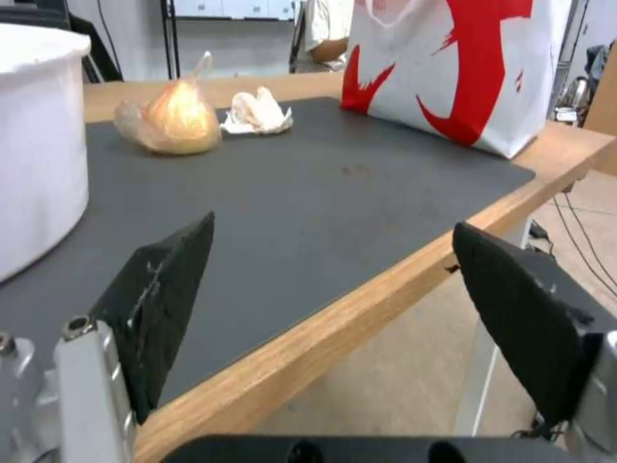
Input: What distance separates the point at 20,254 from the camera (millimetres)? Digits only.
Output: 175
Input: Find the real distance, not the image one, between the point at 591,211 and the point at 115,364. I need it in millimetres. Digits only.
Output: 3220
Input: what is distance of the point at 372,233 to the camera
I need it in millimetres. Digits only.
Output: 250
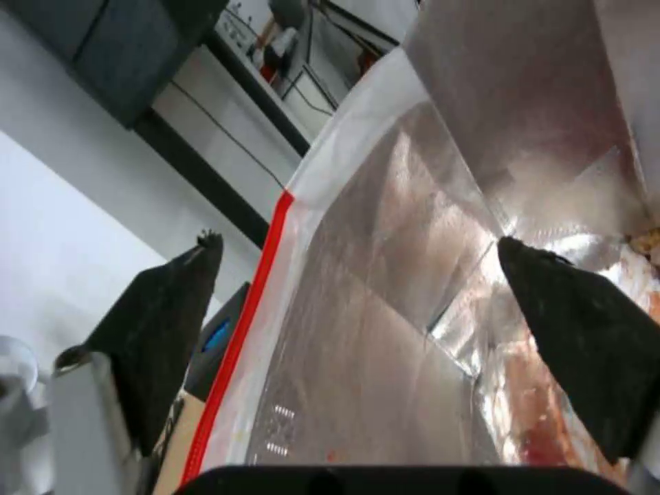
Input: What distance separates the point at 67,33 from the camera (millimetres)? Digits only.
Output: 612
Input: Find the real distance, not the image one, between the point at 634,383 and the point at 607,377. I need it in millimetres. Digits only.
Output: 6
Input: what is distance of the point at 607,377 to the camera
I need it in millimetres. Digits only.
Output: 75
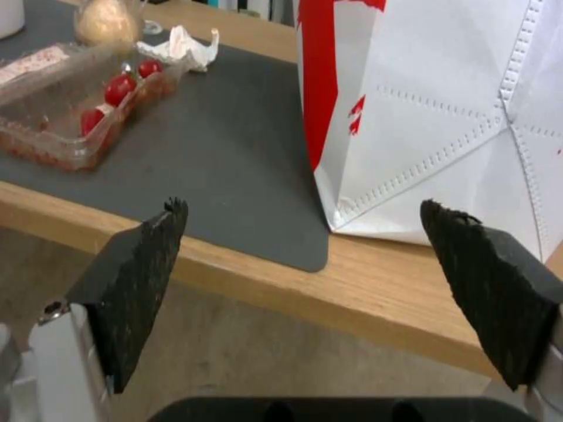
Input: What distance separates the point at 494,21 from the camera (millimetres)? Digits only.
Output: 175
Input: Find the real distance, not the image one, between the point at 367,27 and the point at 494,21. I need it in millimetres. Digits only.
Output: 76
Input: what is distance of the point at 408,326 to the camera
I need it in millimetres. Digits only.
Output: 206
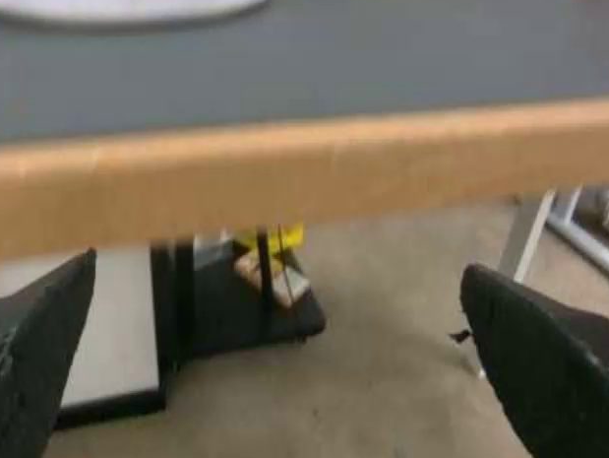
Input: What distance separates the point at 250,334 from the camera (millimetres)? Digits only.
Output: 1197
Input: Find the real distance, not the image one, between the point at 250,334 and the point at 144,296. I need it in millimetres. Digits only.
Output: 328
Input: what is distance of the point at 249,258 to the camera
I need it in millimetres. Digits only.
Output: 1409
